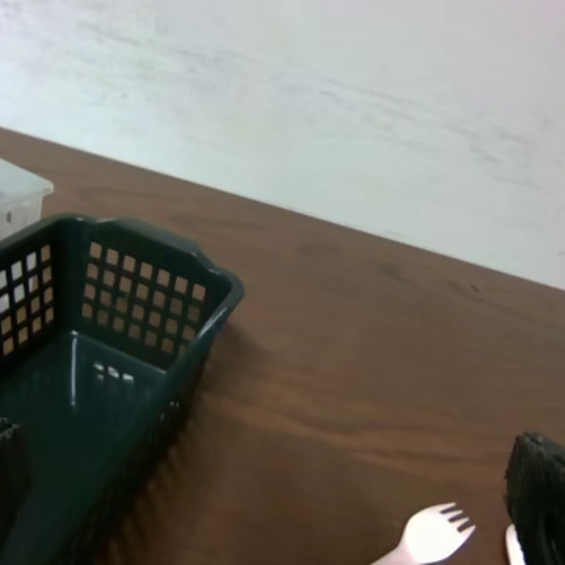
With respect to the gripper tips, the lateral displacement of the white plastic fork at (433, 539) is 9.3cm to the right.
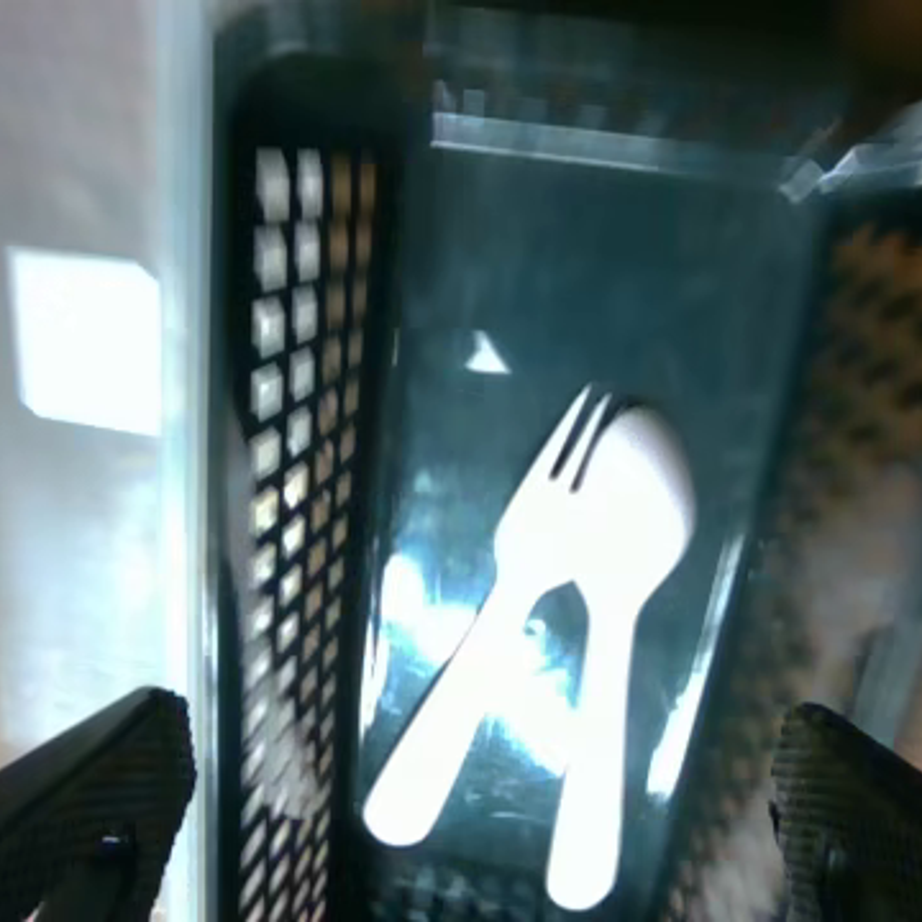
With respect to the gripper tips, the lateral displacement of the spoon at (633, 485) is 4.1cm to the right.
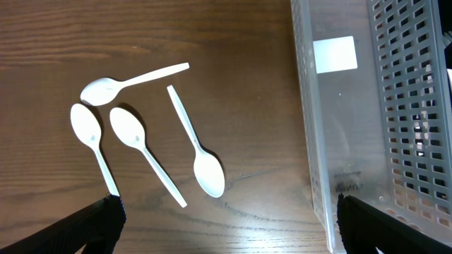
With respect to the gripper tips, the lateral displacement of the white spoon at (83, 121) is 20.6cm to the left.
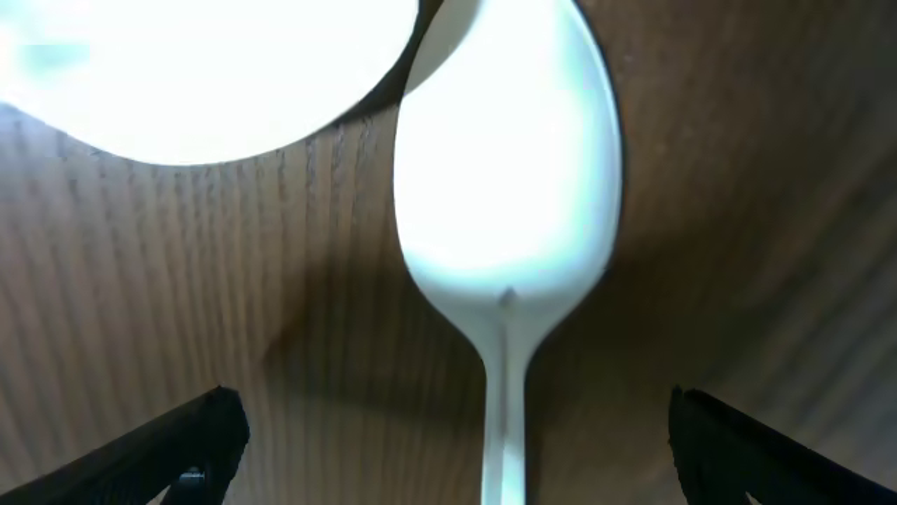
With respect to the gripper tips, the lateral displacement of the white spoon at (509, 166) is 1.1cm to the right.
